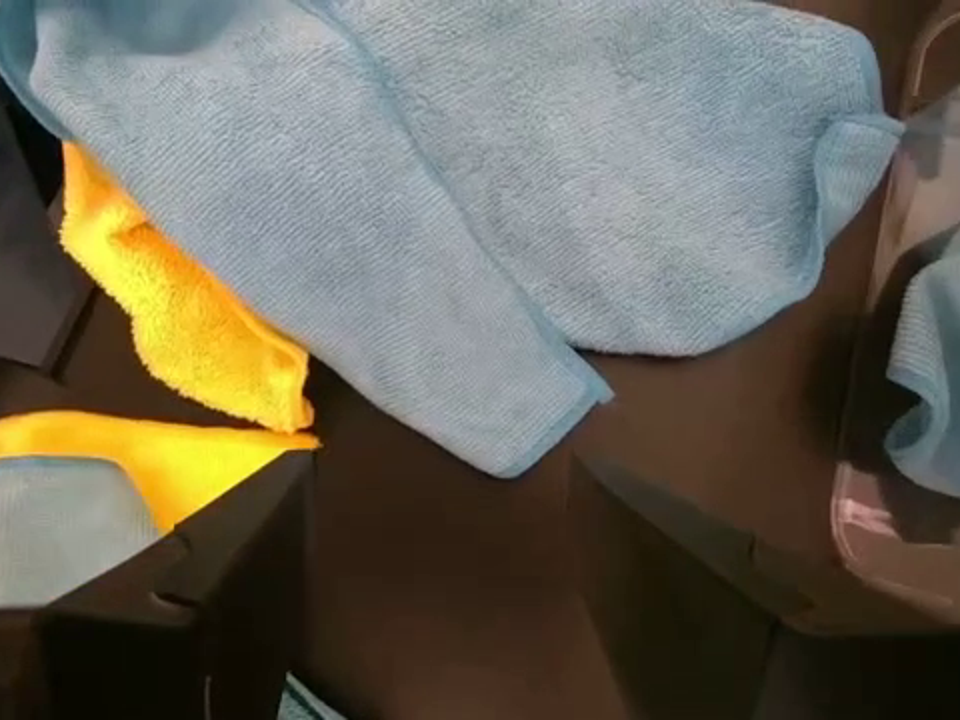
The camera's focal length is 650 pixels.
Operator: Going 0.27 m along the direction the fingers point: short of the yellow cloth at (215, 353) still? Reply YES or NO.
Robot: NO
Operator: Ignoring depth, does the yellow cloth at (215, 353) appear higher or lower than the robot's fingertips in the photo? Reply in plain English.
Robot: In the photo, the yellow cloth at (215, 353) appears higher than the robot's fingertips.
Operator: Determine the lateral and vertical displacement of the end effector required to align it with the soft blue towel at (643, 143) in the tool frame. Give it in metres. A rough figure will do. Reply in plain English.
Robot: Move the gripper 0.09 m right and 0.05 m up.
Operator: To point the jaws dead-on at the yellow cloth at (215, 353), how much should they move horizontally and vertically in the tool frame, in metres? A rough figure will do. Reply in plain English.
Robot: To line the gripper up with the yellow cloth at (215, 353) in its own frame, it should move 0.08 m left and 0.03 m down.
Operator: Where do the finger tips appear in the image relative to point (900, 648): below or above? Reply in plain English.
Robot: The finger tips appear above point (900, 648) in the image.
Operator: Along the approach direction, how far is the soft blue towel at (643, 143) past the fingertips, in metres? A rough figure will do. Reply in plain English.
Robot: About 0.17 m along the axis.
